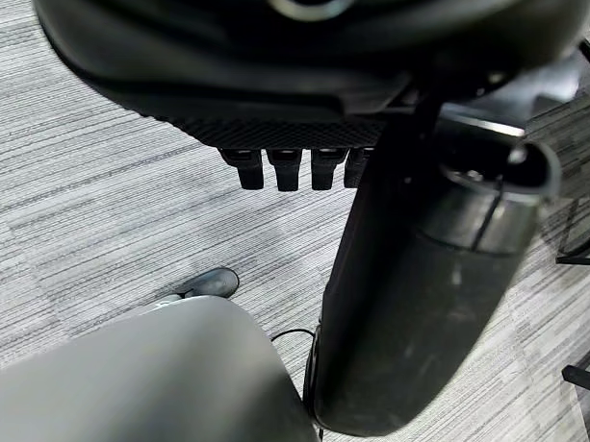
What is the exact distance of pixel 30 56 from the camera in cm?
54.8

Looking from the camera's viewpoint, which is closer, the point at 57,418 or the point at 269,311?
the point at 57,418

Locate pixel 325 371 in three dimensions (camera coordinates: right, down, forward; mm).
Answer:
(8, 37, 70)

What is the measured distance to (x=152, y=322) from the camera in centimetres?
10.9

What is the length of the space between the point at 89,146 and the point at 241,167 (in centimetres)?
55.0

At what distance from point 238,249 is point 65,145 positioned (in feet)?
1.161

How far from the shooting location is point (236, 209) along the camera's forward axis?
2.009ft

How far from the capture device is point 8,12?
0.544m

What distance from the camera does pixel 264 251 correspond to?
62.0 centimetres

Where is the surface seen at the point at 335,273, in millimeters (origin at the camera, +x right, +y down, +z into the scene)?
(9, 12, 66)

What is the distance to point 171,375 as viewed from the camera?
3.48 inches

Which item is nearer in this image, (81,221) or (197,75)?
(197,75)

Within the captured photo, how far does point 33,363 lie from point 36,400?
2.7 cm

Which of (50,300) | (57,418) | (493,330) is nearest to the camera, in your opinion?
(57,418)

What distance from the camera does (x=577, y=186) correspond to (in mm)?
902

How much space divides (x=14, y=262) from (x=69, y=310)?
11.8 centimetres

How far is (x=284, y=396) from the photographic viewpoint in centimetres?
9.1

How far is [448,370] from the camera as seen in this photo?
57 mm

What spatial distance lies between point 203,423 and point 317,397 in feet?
0.108

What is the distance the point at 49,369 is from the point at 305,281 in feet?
1.798

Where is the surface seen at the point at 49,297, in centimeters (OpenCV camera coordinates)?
(-42.3, 13.3, 51.7)

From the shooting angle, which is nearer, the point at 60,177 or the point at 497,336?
the point at 60,177

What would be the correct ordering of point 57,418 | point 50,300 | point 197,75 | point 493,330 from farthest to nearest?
point 493,330 → point 50,300 → point 57,418 → point 197,75
